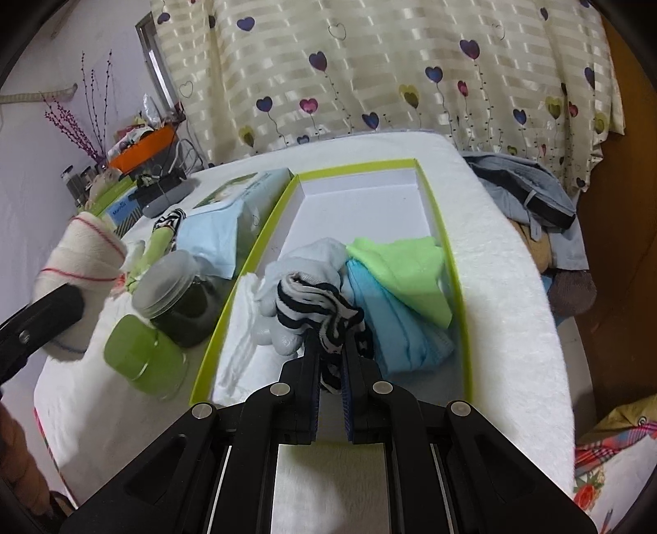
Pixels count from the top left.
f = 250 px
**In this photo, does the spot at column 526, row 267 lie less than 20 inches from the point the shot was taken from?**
yes

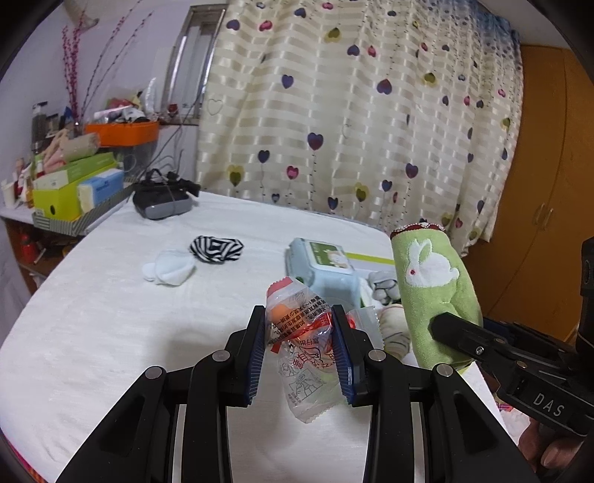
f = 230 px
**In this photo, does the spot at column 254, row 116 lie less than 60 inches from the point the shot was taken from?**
yes

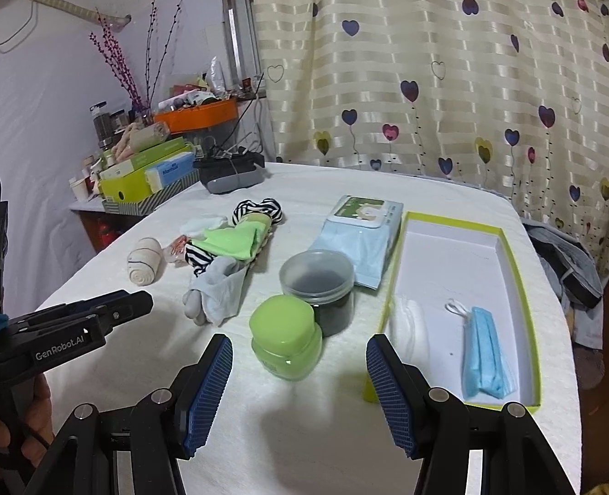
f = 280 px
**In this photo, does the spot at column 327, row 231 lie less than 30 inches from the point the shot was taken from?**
yes

